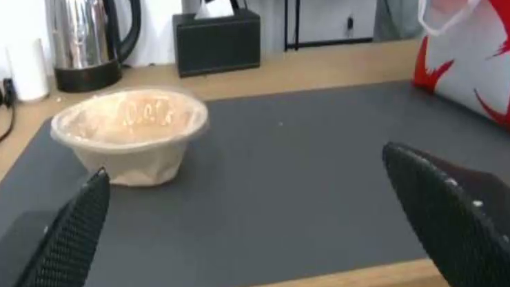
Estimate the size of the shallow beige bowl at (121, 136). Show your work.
True span ≈ 16.8 cm
Endpoints: (52, 136), (194, 136)
Span in the image = 194 - 52 = 142 px
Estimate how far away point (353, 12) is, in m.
3.185
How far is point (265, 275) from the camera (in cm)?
30.5
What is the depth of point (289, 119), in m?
0.568
